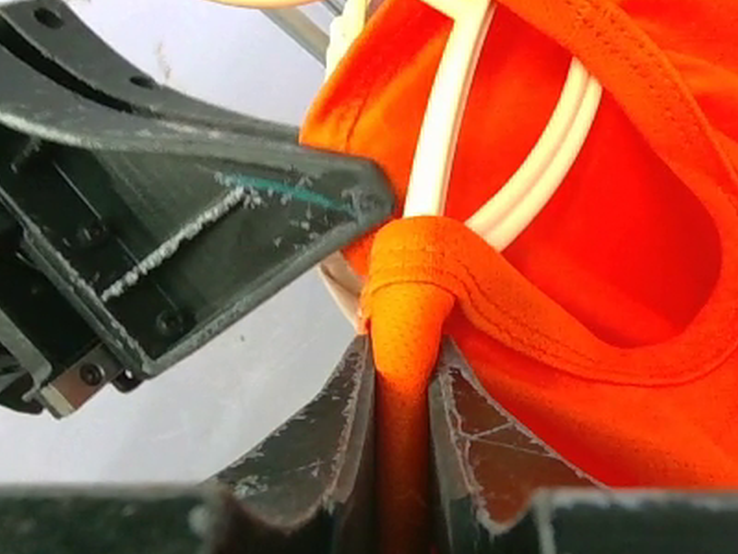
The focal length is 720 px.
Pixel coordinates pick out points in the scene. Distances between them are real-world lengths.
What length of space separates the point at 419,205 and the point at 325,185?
2.4cm

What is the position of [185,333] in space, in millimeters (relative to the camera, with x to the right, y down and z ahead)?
(-45, 14, 182)

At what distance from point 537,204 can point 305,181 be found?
49 mm

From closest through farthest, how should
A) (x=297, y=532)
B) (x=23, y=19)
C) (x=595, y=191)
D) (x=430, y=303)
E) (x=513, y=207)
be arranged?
(x=297, y=532) → (x=430, y=303) → (x=513, y=207) → (x=595, y=191) → (x=23, y=19)

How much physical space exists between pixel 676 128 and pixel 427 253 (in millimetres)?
77

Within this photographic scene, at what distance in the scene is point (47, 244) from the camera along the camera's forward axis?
0.573 ft

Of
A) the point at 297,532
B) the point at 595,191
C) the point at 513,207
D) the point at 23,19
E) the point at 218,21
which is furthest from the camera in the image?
the point at 218,21

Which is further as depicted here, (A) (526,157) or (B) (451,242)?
(A) (526,157)

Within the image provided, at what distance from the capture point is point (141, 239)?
178 mm

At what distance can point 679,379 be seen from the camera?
162 millimetres

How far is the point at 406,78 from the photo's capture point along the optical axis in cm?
16.1

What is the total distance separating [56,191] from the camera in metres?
0.178

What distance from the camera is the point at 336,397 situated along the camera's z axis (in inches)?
4.29

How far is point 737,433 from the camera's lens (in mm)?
165

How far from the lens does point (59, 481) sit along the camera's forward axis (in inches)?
31.24

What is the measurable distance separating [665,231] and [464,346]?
0.070 meters

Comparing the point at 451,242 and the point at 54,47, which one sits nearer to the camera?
the point at 451,242

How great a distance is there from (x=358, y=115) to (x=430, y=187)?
33mm

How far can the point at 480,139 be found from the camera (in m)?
0.162

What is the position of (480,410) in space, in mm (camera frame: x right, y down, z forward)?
(16, 19, 102)

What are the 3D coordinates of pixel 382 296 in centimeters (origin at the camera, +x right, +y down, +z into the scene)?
(0.3, 0.3, 12.6)

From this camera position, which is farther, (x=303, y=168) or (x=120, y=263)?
(x=120, y=263)

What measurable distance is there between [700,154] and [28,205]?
0.523 ft
